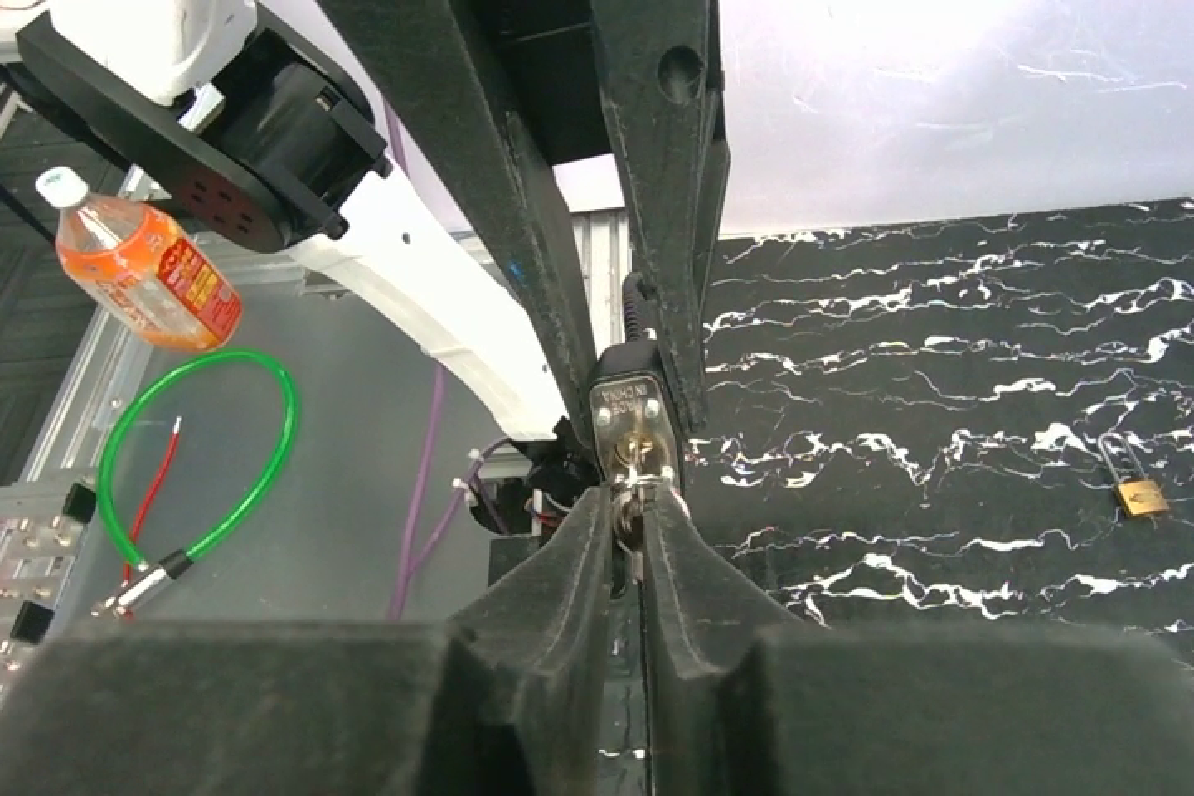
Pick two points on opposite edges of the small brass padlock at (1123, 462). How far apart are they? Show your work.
True size ~ 7.4 cm
Endpoints: (1109, 433), (1149, 515)
Size in pixels = sqrt((1149 - 1109)**2 + (515 - 433)**2) = 91 px
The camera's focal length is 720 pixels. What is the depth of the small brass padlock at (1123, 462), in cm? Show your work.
Distance from the camera = focal length * true size / size in pixels = 720 * 7.4 / 91 = 58.5 cm
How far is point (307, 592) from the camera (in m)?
0.595
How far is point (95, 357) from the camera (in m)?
0.749
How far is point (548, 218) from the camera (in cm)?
15.4
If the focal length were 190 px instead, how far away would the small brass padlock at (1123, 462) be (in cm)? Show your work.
Distance from the camera = focal length * true size / size in pixels = 190 * 7.4 / 91 = 15.5 cm
